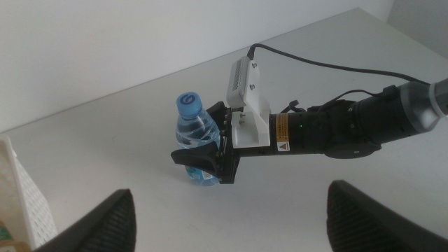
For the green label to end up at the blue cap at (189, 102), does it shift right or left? right
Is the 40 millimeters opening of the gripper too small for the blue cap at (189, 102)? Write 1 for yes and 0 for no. 0
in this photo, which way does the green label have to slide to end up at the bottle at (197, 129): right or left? right
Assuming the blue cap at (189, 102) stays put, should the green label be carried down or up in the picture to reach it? up
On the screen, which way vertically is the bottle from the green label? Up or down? up
